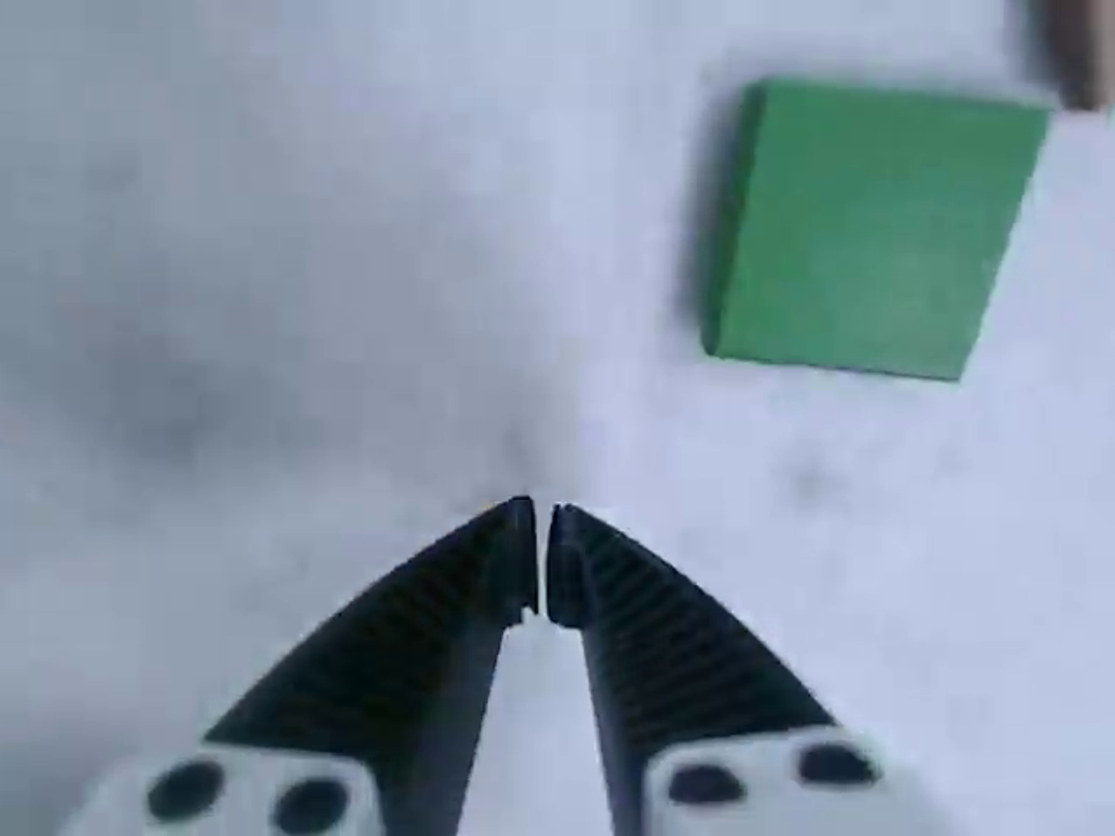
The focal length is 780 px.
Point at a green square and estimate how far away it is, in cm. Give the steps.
Location: (871, 225)
Edge pixels: (701, 212), (1008, 243)
Size in the image = sqrt((1008 - 701)**2 + (243 - 212)**2) = 309 px
Real size ~ 3.9 cm
Distance = focal length * real size / size in the image = 780 * 3.9 / 309 = 9.8 cm
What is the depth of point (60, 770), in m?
0.153
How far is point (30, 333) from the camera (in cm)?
11.7
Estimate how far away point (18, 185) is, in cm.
10.9
